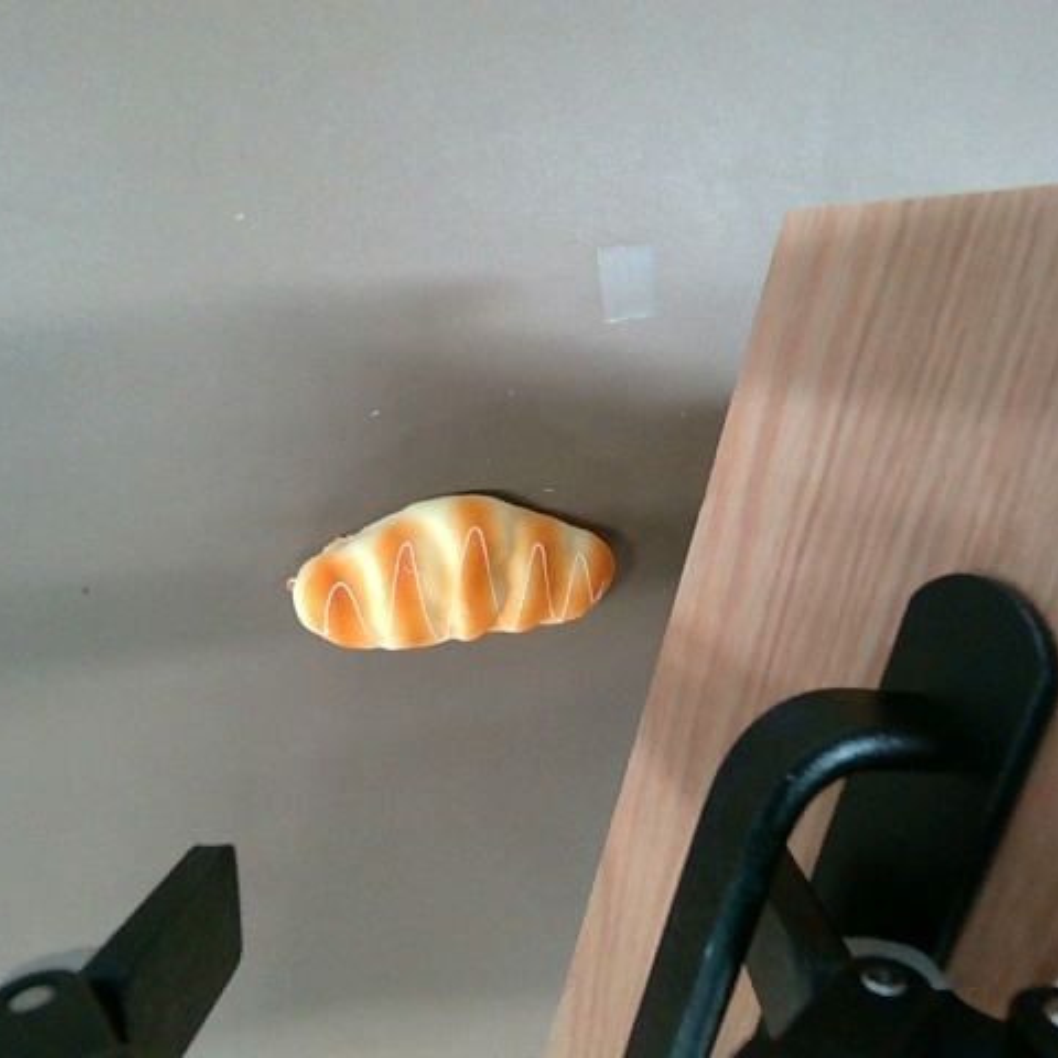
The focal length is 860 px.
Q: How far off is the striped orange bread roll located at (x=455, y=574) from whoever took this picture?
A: 34.5 centimeters
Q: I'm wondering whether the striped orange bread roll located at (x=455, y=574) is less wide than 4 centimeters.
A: no
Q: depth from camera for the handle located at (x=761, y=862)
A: 12.3 centimeters
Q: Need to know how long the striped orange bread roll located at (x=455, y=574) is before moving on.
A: 13.6 centimeters
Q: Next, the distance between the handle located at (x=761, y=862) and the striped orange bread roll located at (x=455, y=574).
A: 23.5 centimeters
